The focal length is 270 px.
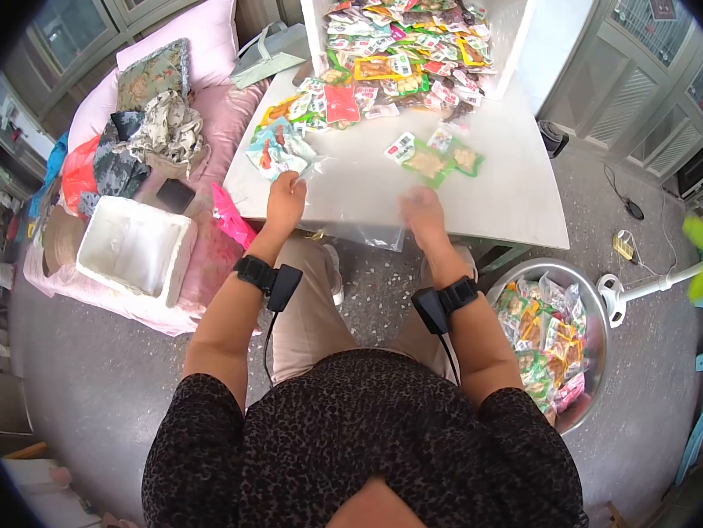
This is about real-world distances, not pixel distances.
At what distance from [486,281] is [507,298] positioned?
5.55 inches

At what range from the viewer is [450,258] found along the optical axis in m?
0.366

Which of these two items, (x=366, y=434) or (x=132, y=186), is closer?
(x=366, y=434)

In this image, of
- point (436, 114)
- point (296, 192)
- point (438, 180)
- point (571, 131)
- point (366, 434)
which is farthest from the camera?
point (571, 131)

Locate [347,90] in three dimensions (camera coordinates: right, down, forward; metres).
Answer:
(-0.014, -0.415, 0.549)

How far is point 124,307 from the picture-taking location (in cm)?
56.0

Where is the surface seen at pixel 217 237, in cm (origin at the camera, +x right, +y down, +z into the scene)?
(-34.8, -6.9, 63.4)

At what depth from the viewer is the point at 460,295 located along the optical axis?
352mm

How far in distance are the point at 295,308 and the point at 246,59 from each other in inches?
37.00

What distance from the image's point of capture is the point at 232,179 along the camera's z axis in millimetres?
553

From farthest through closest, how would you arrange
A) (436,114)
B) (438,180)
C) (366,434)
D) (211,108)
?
(211,108) > (436,114) > (438,180) > (366,434)

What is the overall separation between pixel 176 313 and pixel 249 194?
1.070 ft

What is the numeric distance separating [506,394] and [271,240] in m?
0.371

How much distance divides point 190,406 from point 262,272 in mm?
211

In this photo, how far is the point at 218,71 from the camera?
2.262 feet

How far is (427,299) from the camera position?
36.0 cm

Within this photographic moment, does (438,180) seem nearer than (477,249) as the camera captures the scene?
Yes

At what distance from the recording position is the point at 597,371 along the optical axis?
2.164ft

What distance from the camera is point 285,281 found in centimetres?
37.5

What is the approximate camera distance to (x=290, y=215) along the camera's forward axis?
399 millimetres

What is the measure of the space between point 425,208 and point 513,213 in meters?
0.247

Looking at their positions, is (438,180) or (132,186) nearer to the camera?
(438,180)

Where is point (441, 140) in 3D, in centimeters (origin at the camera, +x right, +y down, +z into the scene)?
(19.6, -27.2, 52.6)
